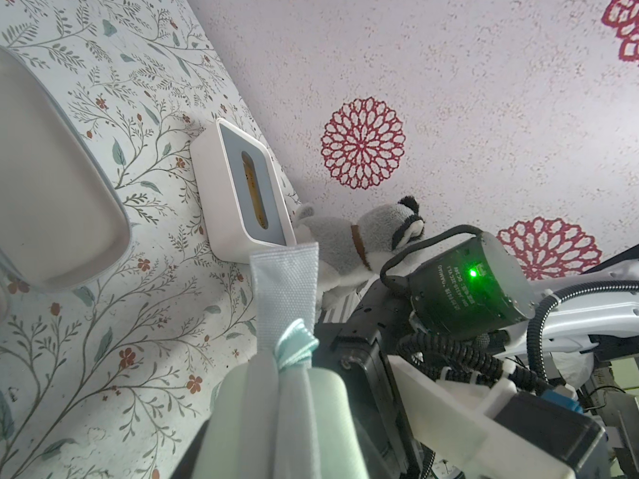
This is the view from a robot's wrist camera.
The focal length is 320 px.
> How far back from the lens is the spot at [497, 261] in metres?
around 0.210 metres
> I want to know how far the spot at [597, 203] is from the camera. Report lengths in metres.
around 0.609 metres
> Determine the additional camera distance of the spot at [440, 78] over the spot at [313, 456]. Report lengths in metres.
around 0.536 metres
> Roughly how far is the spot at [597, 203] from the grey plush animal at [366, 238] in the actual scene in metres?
around 0.426 metres
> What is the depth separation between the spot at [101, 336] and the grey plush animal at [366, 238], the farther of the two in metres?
around 0.271 metres
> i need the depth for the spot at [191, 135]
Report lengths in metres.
around 0.442 metres
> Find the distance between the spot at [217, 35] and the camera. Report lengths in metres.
around 0.659 metres
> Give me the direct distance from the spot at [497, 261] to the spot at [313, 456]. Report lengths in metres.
around 0.186 metres
